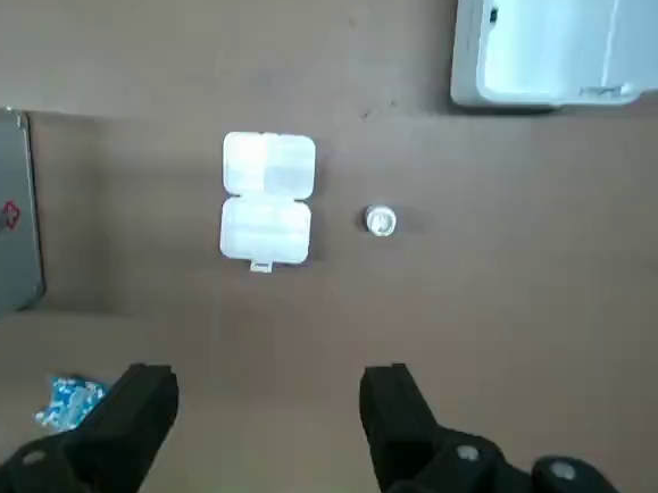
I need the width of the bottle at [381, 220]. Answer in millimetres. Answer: 38
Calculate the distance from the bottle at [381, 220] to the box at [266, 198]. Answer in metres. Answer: 0.141
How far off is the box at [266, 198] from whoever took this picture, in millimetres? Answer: 539
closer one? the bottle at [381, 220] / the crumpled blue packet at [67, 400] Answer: bottle
